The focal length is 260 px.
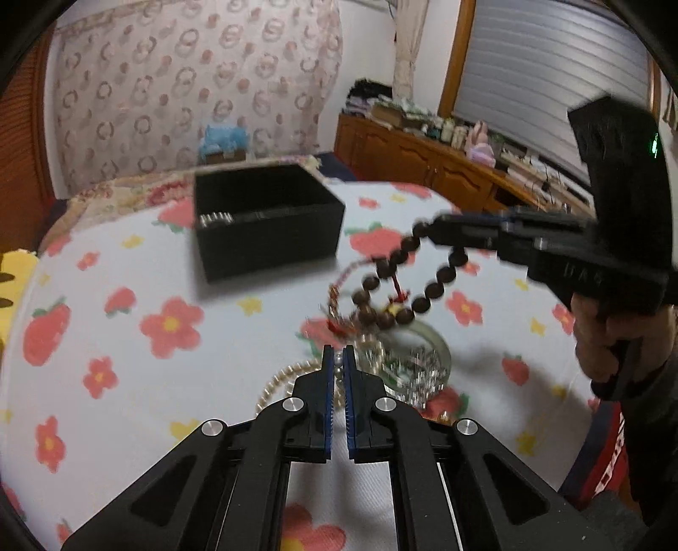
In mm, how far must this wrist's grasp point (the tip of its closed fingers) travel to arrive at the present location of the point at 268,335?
73

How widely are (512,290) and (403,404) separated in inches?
11.31

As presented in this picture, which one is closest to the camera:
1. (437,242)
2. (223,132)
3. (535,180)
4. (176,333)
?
(437,242)

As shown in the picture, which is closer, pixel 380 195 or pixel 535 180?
pixel 380 195

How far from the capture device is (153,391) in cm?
13.1

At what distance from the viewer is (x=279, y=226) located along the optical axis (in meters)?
0.20

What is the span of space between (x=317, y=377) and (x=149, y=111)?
7.028 feet

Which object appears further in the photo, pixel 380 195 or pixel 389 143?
pixel 389 143

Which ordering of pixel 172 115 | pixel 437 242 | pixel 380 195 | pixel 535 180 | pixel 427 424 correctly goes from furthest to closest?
pixel 172 115, pixel 535 180, pixel 380 195, pixel 437 242, pixel 427 424

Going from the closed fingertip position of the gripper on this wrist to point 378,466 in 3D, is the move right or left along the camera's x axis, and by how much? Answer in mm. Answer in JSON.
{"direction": "right", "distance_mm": 24}

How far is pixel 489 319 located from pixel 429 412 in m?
0.13

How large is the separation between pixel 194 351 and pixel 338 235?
16.2 cm

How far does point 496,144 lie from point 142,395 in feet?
5.97

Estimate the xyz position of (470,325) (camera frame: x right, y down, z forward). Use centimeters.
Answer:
(12.5, 3.5, 22.4)

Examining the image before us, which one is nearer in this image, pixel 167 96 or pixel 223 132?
pixel 167 96

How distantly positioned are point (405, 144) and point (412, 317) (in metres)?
1.65

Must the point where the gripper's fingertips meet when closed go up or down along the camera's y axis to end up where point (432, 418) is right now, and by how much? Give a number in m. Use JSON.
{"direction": "down", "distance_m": 0.054}

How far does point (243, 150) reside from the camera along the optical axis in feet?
5.39

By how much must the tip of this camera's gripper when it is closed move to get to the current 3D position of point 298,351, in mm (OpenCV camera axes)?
(-28, 9, 48)

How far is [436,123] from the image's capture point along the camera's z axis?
1506mm

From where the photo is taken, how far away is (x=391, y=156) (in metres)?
1.59

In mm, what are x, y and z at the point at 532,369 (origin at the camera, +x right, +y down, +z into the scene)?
(189, 79, 193)

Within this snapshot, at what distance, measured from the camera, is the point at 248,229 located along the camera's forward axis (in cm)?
19.1

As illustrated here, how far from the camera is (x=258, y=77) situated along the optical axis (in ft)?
4.64

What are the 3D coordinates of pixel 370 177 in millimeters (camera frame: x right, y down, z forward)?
(245, -844, 1849)

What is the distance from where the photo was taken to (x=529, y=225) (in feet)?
0.45

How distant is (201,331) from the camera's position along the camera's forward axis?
17.4 cm
